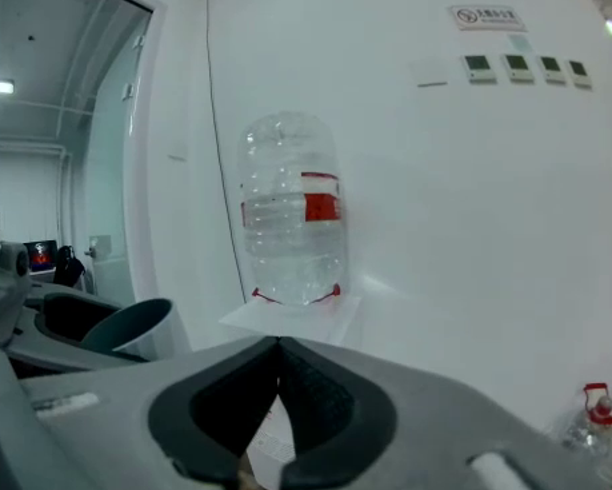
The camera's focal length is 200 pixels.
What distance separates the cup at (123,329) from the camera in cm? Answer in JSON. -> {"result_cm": 13.2}
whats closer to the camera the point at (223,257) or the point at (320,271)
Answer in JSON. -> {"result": "point at (320,271)"}
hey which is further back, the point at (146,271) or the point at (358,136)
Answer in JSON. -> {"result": "point at (146,271)"}
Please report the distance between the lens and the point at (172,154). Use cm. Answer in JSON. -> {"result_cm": 79.1}
